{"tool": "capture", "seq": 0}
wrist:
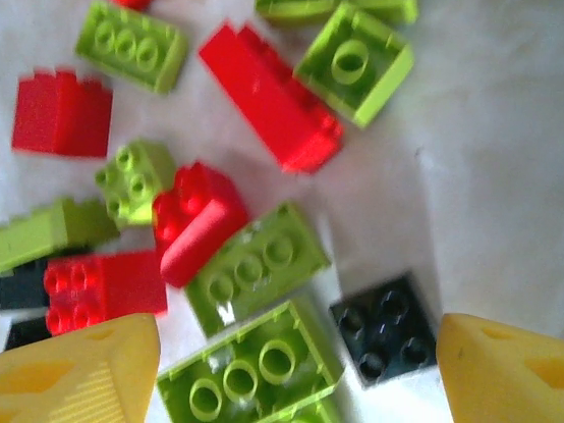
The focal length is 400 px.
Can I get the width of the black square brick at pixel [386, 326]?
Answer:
Around 1.2 inches.
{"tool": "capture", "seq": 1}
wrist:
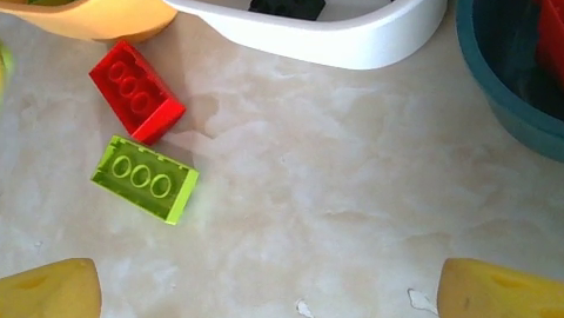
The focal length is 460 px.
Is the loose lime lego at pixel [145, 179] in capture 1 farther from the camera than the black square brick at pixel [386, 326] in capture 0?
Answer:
Yes.
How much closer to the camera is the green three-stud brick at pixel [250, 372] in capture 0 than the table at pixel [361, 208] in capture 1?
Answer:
3.2 inches.
